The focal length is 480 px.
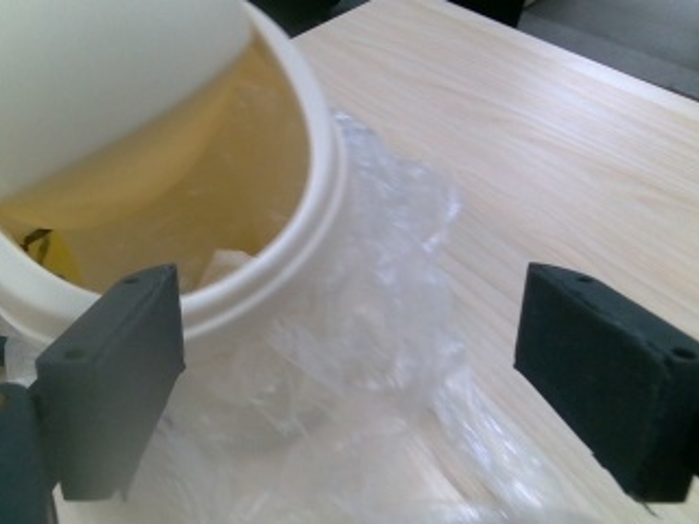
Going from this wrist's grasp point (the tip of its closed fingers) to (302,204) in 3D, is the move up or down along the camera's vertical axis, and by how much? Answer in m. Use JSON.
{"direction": "up", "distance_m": 0.024}

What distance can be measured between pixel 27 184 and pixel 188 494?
170mm

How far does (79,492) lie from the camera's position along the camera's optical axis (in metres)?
0.066

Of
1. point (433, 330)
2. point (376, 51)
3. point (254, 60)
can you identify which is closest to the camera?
point (254, 60)

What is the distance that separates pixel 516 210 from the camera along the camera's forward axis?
1.056 feet

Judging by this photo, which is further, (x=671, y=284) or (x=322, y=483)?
(x=671, y=284)

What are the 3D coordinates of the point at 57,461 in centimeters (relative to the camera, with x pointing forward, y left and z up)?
(6.5, 4.2, -2.9)

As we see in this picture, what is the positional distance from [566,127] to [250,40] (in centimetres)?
28.1

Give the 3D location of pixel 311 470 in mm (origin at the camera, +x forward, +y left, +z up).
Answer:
(233, 19, -103)

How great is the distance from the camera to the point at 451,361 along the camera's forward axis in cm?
25.9

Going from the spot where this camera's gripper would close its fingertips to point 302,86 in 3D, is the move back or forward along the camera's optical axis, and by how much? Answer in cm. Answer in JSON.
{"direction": "forward", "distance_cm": 5.2}

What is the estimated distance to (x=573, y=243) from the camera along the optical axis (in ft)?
0.995

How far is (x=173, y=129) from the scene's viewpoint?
0.157 m

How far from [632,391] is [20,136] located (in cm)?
15.3

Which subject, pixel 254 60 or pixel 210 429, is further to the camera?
pixel 210 429

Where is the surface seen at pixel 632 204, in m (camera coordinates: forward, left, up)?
(0.318, -0.179, 0.037)

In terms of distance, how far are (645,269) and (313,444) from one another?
0.214 meters

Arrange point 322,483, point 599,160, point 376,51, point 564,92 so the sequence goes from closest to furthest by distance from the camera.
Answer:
point 322,483
point 599,160
point 564,92
point 376,51

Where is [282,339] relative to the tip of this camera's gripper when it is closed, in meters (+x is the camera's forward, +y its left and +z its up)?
(0.079, 0.026, -0.025)

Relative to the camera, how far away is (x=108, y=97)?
0.135 m

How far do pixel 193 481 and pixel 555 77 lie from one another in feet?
1.311

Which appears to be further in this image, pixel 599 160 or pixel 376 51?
pixel 376 51

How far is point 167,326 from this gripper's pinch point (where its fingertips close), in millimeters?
42

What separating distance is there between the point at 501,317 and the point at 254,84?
18.4cm

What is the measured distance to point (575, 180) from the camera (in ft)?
1.098

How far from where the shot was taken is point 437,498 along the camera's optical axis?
22.3 cm

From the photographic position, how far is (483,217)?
321 mm
